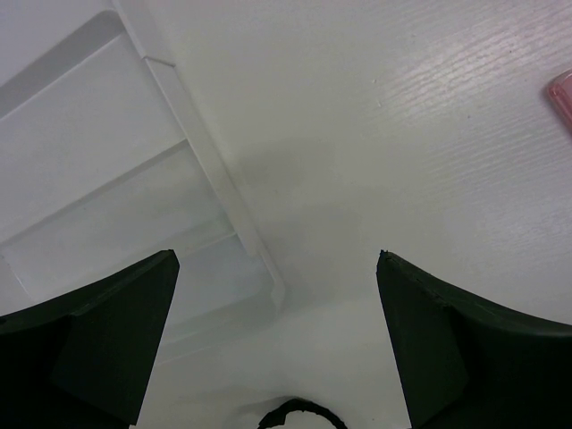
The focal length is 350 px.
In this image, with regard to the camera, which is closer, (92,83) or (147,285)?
(147,285)

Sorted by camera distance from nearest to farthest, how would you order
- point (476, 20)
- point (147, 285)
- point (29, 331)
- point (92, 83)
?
point (29, 331), point (147, 285), point (476, 20), point (92, 83)

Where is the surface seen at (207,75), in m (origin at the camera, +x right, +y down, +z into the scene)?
(-0.065, -0.111, 0.277)

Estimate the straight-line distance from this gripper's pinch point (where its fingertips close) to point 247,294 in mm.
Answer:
178

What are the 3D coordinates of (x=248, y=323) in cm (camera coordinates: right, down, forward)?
(-3.8, 10.0, 32.4)

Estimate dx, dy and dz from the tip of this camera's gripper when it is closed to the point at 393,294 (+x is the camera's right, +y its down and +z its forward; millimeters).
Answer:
(44, 10, -25)

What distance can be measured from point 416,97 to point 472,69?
4.0cm

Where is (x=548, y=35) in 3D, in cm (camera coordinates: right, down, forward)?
(17.1, -11.8, 22.9)

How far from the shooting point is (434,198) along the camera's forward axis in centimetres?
26.8

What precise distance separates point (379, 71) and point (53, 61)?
252mm

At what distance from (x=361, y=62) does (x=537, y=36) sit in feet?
0.376

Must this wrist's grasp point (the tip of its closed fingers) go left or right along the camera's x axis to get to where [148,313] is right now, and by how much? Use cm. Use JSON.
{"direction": "left", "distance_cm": 4.2}

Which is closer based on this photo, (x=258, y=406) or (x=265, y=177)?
(x=265, y=177)

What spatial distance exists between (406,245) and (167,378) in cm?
27.6

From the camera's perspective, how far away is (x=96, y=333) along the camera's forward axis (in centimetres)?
8.9

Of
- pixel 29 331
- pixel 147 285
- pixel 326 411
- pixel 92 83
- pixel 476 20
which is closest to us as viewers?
pixel 29 331

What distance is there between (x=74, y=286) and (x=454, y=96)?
0.382m

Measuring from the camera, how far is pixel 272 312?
12.47 inches

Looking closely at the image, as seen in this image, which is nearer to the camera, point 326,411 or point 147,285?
point 147,285

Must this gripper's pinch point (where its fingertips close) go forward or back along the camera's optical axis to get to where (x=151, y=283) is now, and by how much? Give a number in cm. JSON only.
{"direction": "back", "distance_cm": 2.5}

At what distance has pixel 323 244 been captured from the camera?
0.294 m

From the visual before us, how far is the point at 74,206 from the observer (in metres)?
0.326

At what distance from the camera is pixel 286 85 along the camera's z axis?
26.7 cm

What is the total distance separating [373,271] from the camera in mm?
291

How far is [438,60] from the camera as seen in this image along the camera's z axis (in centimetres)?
24.4

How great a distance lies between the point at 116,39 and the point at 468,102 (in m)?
0.276

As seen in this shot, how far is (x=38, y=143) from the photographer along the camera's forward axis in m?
0.316
